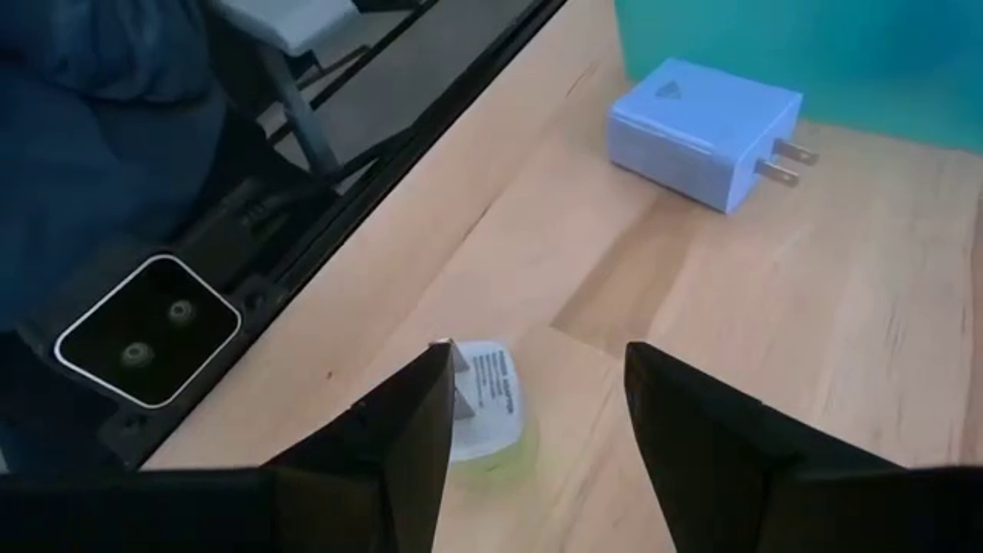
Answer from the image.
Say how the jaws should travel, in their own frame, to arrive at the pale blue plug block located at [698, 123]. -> 6.3 cm to the right, then 4.5 cm up, then 9.8 cm forward
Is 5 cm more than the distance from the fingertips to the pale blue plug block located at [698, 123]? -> Nope
